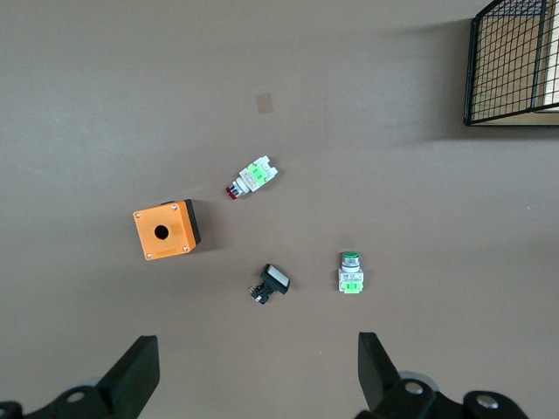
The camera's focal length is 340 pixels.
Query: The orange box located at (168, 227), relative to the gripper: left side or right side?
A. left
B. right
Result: A
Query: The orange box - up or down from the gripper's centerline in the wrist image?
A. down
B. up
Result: B
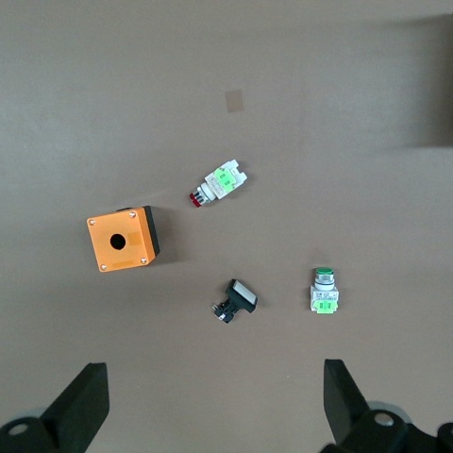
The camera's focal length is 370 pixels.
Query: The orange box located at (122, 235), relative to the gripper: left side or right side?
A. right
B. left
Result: B
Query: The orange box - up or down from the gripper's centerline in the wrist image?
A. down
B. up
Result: B
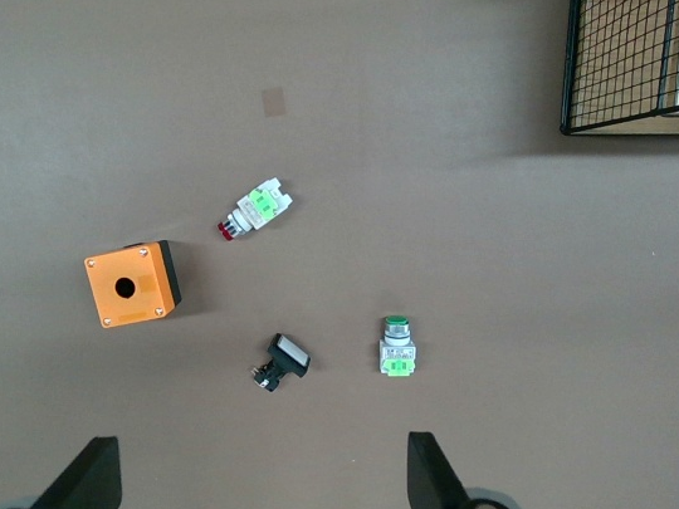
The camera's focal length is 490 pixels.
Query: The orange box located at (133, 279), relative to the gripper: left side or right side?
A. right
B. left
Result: B
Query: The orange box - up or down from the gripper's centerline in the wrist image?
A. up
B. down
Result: A
